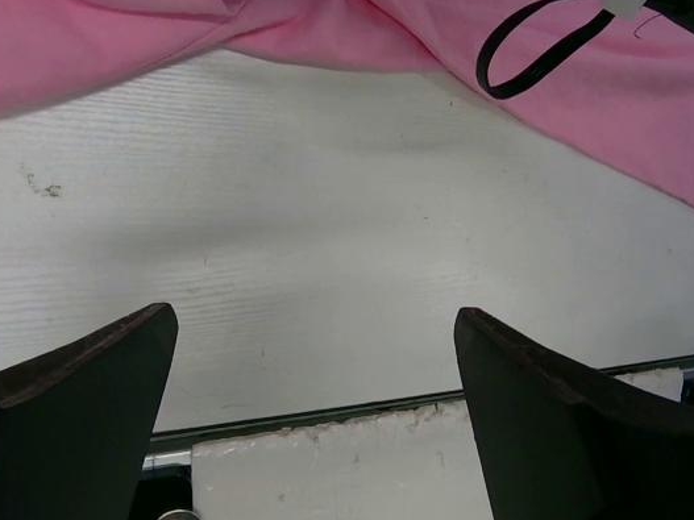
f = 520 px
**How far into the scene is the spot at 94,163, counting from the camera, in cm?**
approximately 25.6 centimeters

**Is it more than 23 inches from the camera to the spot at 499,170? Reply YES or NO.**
NO

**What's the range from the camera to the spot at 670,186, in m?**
approximately 0.398 meters

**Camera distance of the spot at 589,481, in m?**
approximately 0.076 meters

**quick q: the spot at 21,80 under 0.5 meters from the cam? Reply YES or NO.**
YES

